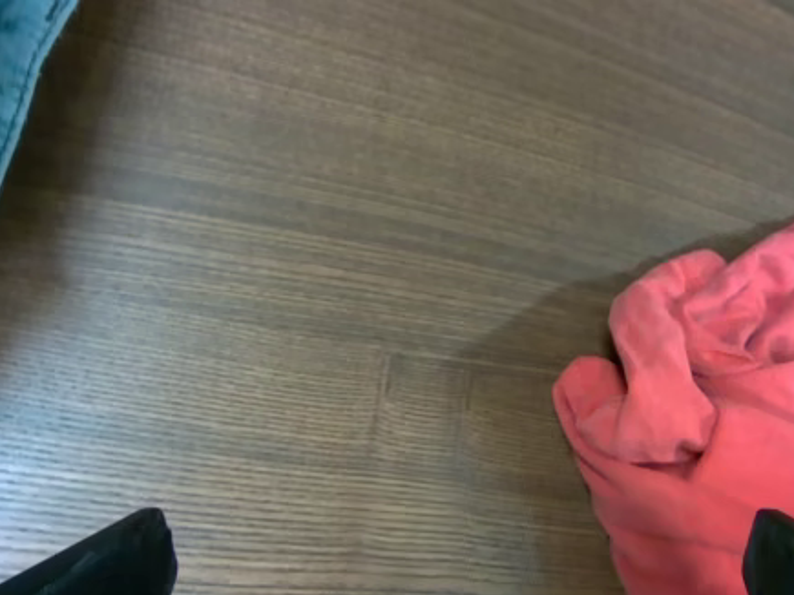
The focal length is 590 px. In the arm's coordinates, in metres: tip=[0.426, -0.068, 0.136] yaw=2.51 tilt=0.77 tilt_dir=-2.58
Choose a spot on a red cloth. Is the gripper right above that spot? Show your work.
Red cloth: pixel (758, 402)
Where the gripper would land: (334, 504)
Offset right in the image: about 0.157 m
Offset up in the image: about 0.041 m
Image right, in the arm's axes = (cos(yaw), sin(yaw)) = (cos(2.51), sin(2.51)) = (-0.807, 0.590)
Image up, in the arm's axes = (-sin(yaw), cos(yaw)) = (-0.590, -0.807)
Move = offset right * image right + offset up * image up = 0.157 * (-0.807, 0.590) + 0.041 * (-0.590, -0.807) = (-0.151, 0.060) m
Target = tip + move = (0.426, -0.068) + (-0.151, 0.060) = (0.275, -0.008) m
Length of the move = sqrt((-0.151)^2 + 0.060^2) = 0.162 m
Lined up (within 0.02 m)? 0.162 >= 0.02, so no
